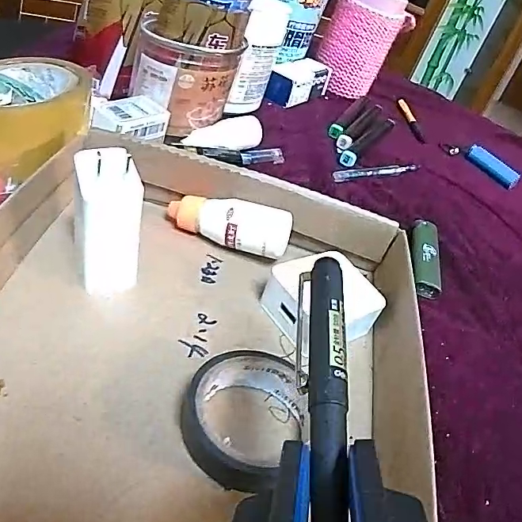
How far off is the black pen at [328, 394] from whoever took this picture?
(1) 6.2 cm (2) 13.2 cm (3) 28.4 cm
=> (2)
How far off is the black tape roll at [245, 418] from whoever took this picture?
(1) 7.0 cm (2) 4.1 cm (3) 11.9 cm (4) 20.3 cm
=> (4)
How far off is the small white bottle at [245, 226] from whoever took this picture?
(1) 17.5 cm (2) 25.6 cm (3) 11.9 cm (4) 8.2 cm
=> (2)
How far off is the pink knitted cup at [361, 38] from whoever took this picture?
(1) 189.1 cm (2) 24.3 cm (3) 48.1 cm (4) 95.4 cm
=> (3)
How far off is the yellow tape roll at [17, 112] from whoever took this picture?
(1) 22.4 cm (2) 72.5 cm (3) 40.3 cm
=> (1)
